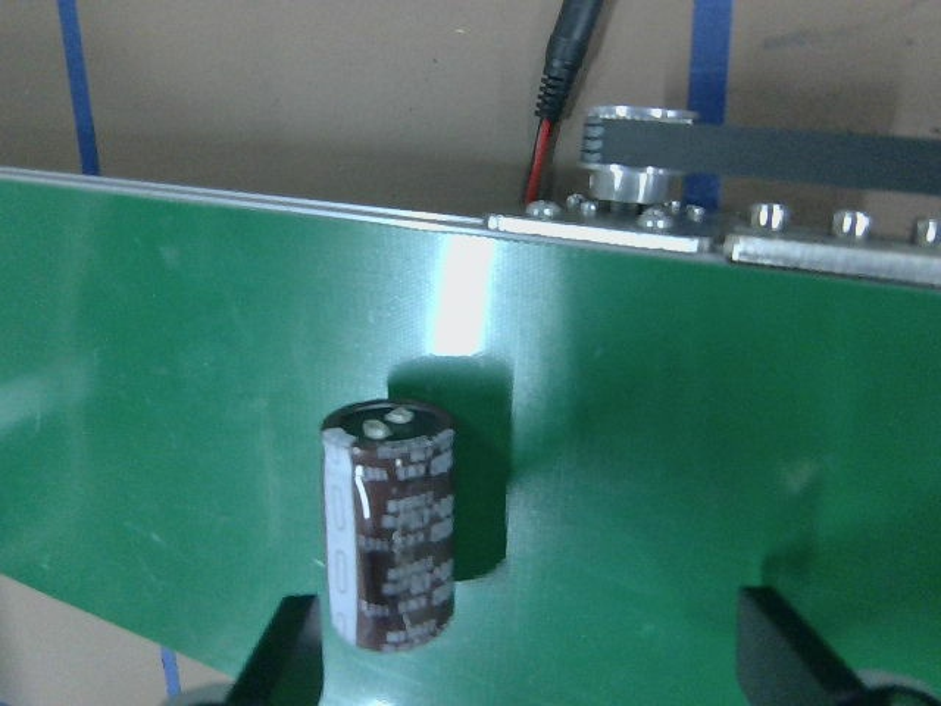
Question: Quick check: width of the capacitor? Round it. Answer in a sentence.
Answer: The width across the capacitor works out to 3cm.

Question: I need the length of the capacitor. Round it. Answer in a sentence.
Answer: At full length, the capacitor measures close to 6cm.

Question: How far away does the capacitor sit from the point where this was shot? Round it. Answer in a sentence.
Answer: The distance from the camera to the capacitor is 14cm.

